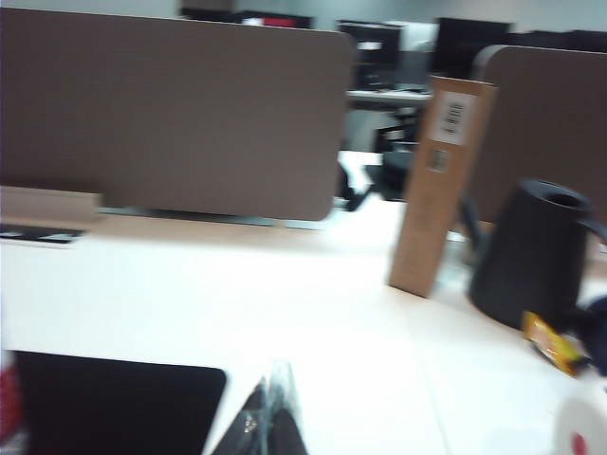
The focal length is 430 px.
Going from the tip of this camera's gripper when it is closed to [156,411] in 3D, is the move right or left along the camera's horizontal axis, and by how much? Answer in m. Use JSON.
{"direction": "left", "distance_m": 0.127}

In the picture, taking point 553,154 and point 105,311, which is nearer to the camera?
point 105,311

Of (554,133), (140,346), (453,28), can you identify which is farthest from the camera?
(453,28)

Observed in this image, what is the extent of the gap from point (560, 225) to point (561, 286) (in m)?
0.08

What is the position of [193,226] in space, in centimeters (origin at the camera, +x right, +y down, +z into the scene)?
(-21.4, 0.0, 79.7)

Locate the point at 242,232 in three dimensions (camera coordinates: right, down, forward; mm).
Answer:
(-121, 12, 781)

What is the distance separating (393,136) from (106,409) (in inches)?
136.93

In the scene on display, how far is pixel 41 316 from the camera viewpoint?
1.676 feet

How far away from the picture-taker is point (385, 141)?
3.53m

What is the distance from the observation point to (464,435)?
1.288 feet

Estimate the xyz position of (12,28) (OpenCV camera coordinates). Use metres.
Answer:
(-0.464, -0.309, 0.672)

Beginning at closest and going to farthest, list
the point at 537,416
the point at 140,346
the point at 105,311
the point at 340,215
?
the point at 537,416 < the point at 140,346 < the point at 105,311 < the point at 340,215

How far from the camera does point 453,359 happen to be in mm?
492

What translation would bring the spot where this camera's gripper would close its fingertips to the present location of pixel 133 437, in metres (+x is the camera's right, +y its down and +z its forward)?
(-0.137, 0.138, 0.264)

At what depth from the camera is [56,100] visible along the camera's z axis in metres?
0.72

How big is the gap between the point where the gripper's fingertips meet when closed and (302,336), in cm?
42.5

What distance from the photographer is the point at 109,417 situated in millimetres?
377

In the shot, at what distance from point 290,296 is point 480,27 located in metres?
3.56

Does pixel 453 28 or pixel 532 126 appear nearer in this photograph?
pixel 532 126

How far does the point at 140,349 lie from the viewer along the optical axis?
469 mm

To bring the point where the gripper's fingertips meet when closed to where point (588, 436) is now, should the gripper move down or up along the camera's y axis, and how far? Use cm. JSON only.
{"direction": "down", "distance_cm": 12.3}

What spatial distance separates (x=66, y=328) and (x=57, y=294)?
0.276 ft

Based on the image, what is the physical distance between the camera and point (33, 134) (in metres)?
0.75

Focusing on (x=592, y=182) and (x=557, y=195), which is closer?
(x=557, y=195)

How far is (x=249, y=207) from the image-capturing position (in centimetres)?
79.4

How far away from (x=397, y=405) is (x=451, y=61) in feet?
11.94

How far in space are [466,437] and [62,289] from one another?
50.8 cm
